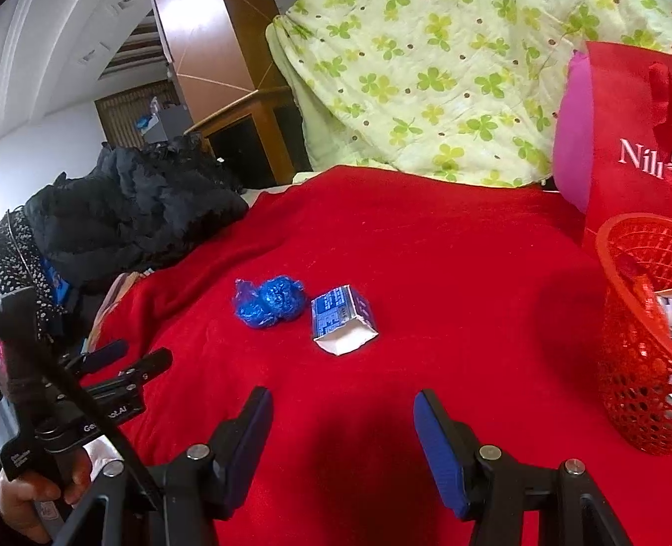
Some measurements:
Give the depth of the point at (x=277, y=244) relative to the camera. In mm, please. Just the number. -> 713
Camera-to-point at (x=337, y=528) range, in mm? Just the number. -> 180
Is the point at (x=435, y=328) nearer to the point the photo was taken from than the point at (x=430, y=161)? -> yes
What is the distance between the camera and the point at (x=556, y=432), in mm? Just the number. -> 184
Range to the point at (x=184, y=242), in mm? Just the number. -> 710
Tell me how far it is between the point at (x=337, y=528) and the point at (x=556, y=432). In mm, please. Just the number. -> 204
